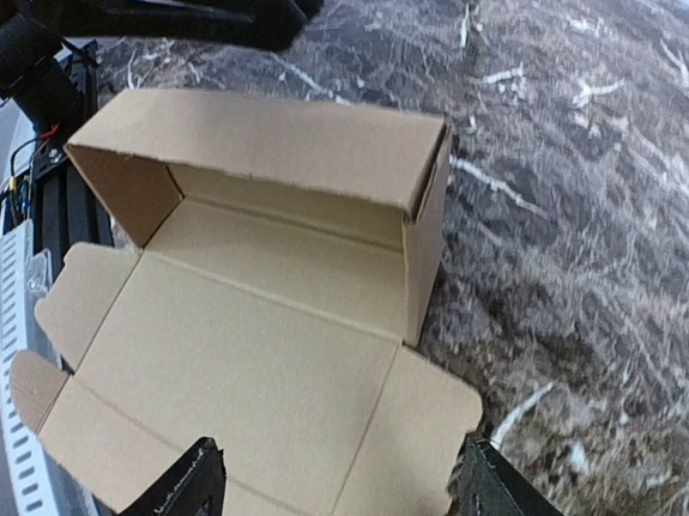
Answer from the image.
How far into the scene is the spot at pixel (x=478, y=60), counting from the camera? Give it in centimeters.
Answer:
29.9 centimeters
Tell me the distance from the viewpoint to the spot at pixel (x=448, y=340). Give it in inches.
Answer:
7.6 inches
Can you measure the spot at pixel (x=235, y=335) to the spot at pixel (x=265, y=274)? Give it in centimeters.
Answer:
3.8 centimeters
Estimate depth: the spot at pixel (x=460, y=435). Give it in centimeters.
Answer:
16.8 centimeters
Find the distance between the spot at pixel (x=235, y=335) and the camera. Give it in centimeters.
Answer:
21.0 centimeters
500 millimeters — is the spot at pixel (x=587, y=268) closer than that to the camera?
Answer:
Yep
